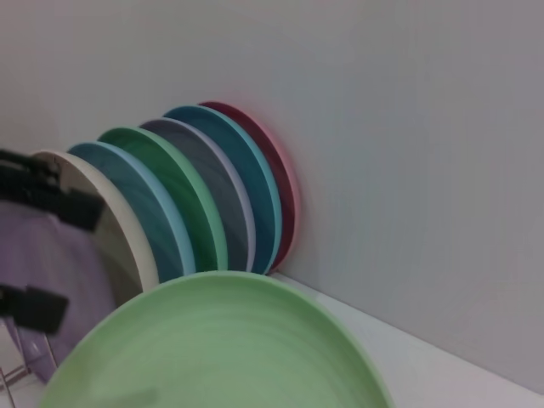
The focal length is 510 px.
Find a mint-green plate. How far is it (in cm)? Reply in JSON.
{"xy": [161, 157], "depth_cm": 40.9}
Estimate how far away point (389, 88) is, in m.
0.40
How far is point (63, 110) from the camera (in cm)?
74.4
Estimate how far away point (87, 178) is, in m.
0.36
